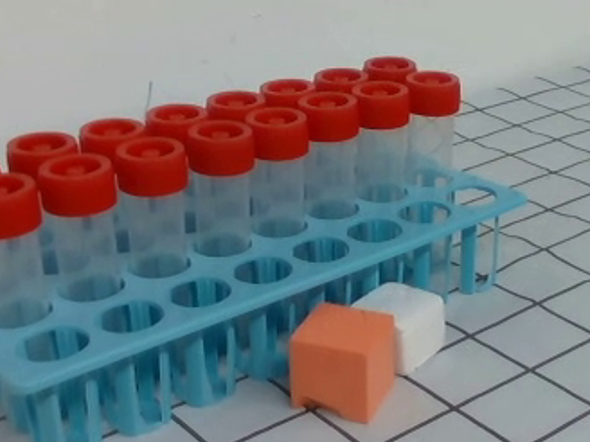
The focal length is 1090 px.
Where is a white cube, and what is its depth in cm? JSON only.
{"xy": [418, 309], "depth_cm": 51.2}
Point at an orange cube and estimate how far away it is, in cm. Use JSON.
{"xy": [342, 351], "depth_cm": 46.8}
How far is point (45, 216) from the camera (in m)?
0.45
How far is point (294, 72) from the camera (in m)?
0.78
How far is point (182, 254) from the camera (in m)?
0.49
